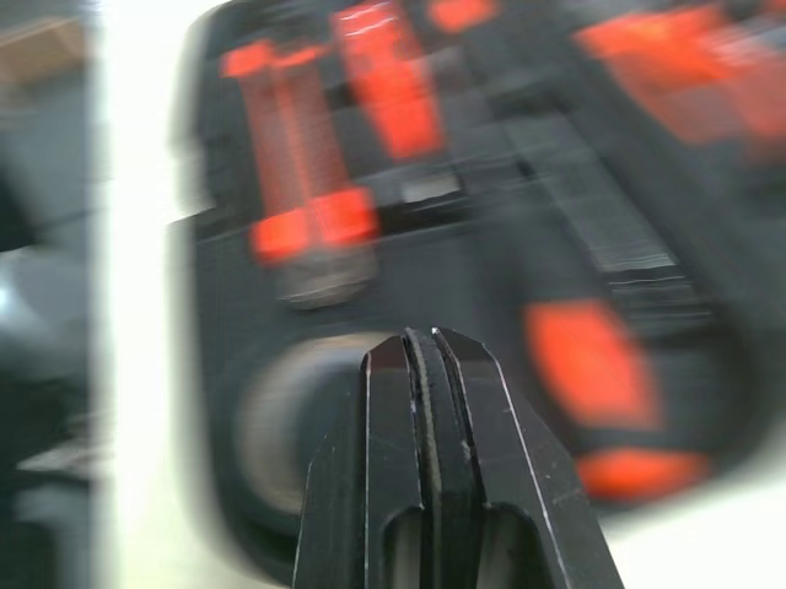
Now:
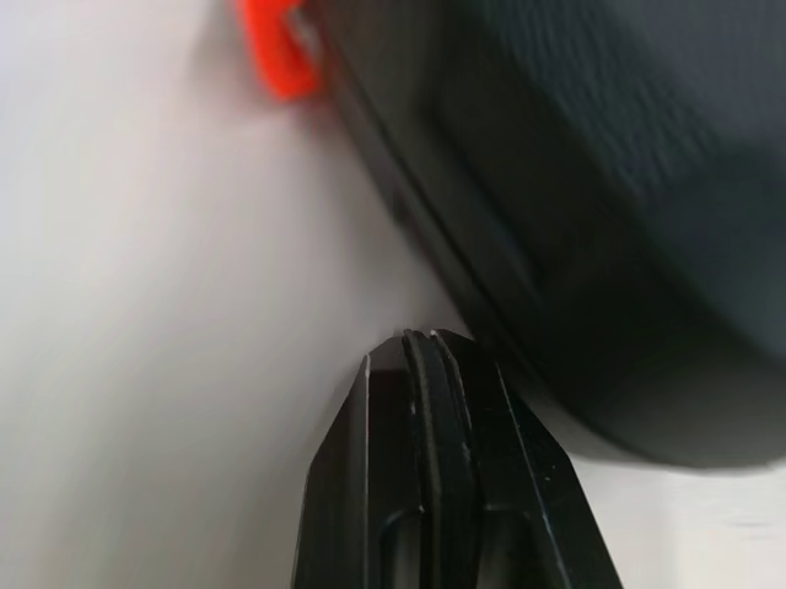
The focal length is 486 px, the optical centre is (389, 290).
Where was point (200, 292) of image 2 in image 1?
hidden
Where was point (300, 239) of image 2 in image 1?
hidden
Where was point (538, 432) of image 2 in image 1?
on the gripper
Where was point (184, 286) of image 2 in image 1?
hidden
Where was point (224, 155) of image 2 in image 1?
hidden
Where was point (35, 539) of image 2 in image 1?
out of view
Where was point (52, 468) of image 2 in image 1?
out of view
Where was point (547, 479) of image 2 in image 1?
on the gripper
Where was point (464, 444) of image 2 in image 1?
on the gripper
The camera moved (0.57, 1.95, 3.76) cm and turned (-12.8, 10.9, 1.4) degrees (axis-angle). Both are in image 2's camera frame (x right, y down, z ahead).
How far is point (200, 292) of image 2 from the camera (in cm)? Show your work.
Match in image 1: hidden, so can't triangulate
Depth: about 10.1 cm
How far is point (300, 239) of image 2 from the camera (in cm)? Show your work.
Match in image 1: hidden, so can't triangulate
Depth: about 10.5 cm
